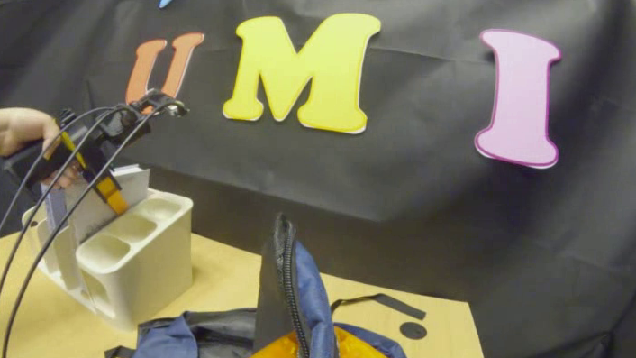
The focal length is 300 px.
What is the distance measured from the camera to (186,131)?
0.73 meters

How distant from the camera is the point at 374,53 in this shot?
55.3cm

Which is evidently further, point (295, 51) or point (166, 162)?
point (166, 162)

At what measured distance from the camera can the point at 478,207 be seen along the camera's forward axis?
1.630 ft

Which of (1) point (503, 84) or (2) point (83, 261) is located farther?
(1) point (503, 84)

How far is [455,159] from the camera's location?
49.8 centimetres

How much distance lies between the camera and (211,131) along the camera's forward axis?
0.71 m

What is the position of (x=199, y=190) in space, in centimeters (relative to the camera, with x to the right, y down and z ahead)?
(-30.5, 2.5, 72.6)

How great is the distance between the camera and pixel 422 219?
541 mm

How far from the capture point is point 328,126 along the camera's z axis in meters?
0.60

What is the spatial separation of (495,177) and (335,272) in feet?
1.37

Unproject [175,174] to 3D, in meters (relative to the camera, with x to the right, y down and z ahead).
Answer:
(-0.392, -0.027, 0.755)

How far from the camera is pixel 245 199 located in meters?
0.68

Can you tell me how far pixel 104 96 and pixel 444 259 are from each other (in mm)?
1263

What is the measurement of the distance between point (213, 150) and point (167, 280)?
0.39 metres

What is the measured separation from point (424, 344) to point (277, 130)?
572mm

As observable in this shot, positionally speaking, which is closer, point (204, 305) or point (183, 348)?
point (183, 348)

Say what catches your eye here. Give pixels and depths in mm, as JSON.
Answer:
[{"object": "bookshelf", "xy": [140, 258], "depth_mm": 364}, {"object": "white book", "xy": [126, 185], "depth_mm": 463}]
